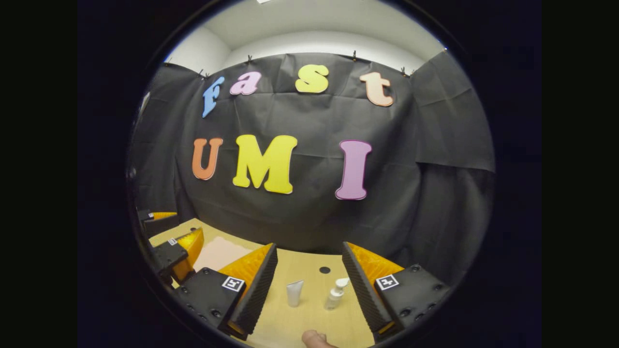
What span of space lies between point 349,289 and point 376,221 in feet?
1.373

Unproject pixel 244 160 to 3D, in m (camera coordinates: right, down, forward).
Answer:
(-0.342, -0.176, 0.810)

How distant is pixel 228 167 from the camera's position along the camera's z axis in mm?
847

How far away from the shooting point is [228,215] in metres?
0.878

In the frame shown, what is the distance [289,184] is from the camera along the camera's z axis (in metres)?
0.778

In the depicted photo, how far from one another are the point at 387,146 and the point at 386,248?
63.9cm

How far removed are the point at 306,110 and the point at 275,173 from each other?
40.0 centimetres

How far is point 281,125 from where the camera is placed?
0.750m

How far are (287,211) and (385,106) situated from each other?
2.732 feet

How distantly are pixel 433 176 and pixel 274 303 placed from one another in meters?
1.050

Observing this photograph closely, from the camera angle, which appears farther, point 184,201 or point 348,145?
point 184,201

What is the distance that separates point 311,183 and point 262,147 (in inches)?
13.19

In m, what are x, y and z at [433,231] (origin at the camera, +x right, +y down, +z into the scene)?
(0.696, 0.271, 0.644)

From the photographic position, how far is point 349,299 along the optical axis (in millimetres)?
465

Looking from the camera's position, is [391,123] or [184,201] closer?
[391,123]

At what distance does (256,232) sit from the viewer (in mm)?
857

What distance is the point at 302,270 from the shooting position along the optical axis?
0.672 metres

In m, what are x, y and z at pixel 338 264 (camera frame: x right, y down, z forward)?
(0.162, 0.447, 0.733)

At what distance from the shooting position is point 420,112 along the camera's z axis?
704mm

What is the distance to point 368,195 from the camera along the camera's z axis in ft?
2.475
